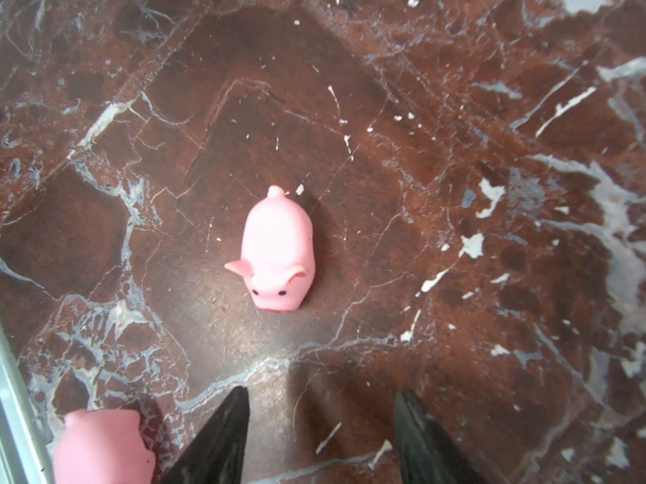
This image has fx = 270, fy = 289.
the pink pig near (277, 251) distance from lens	4.3 in.
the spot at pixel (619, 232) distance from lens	4.4 in.
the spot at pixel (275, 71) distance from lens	6.2 in.
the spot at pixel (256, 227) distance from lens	4.4 in.
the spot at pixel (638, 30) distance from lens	4.9 in.
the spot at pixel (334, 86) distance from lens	5.8 in.
